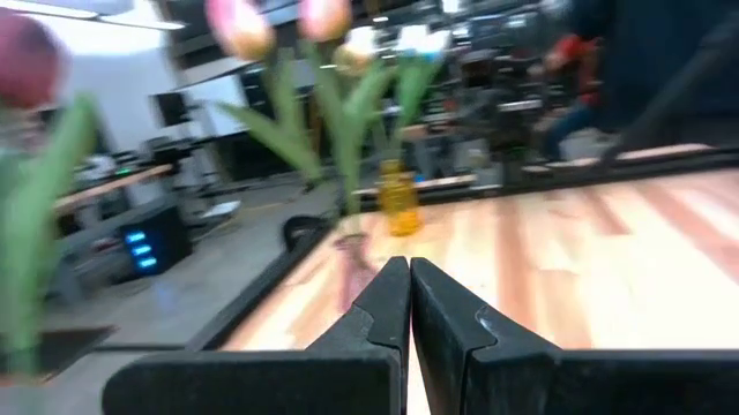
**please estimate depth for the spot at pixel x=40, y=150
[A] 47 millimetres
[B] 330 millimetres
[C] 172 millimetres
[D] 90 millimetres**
C

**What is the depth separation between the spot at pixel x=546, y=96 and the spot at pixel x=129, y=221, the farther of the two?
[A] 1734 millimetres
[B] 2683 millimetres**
B

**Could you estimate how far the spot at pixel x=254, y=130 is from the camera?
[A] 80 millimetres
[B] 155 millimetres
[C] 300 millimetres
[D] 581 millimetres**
C

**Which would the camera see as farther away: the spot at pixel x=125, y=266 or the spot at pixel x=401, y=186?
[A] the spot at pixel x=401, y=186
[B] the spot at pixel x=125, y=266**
B

